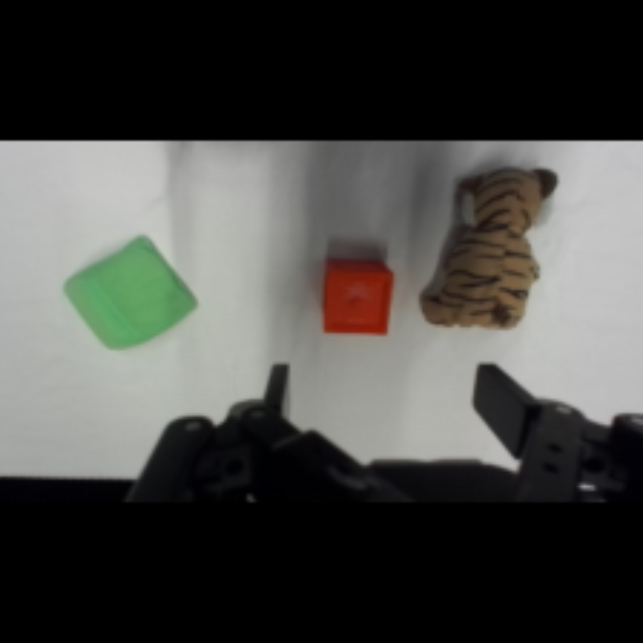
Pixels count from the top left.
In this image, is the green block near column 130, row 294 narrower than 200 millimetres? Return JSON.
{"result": true}

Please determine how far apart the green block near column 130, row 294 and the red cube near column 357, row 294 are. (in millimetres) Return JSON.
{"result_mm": 203}

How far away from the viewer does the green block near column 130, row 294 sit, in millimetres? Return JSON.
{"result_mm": 313}

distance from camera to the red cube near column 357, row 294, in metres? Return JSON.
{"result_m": 0.292}

